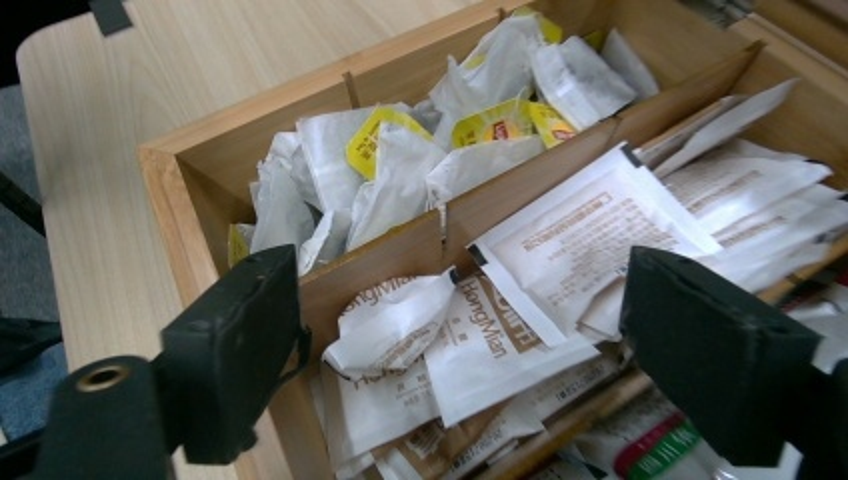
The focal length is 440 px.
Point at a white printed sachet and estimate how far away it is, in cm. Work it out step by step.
Location: (553, 255)
Edge pixels: (510, 301), (670, 196)
Apparent span = sqrt((670 - 510)^2 + (301 - 196)^2) = 191 px
Actual span ≈ 6.5 cm
Depth = focal length * actual span / apparent span = 440 * 6.5 / 191 = 15.0 cm
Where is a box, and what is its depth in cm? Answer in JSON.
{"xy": [407, 63], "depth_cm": 17.1}
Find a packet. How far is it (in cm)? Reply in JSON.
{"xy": [585, 89], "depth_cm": 19.0}
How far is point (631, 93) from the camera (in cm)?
19.4
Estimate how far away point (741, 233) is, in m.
0.14
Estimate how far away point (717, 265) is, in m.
0.13
